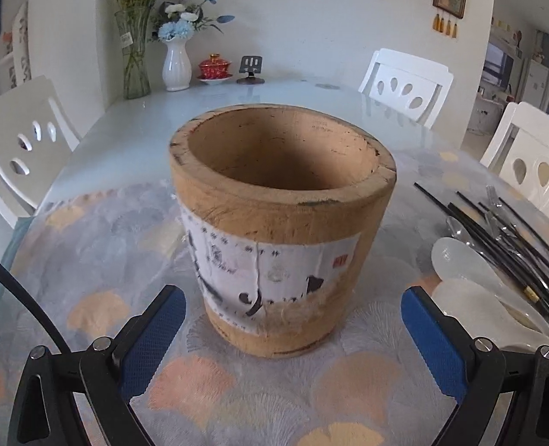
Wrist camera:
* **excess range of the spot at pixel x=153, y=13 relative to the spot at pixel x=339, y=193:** 478 mm
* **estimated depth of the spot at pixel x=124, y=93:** 652 mm
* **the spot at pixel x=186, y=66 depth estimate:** 672 mm
